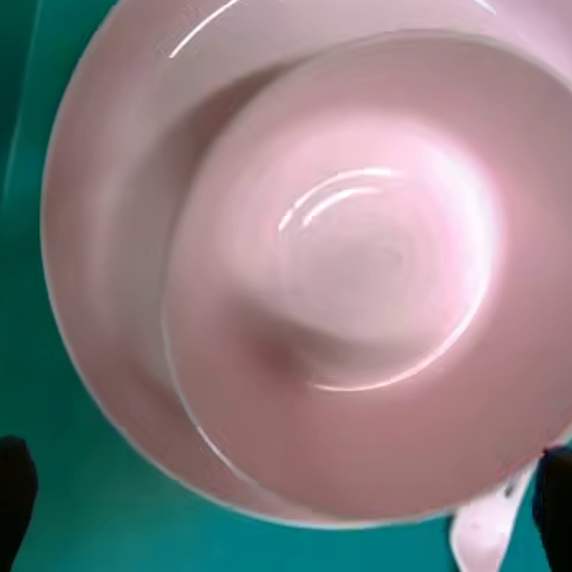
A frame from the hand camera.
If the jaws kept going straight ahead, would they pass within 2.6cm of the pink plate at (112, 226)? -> no
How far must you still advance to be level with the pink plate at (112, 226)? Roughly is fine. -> About 0.07m, forward only.
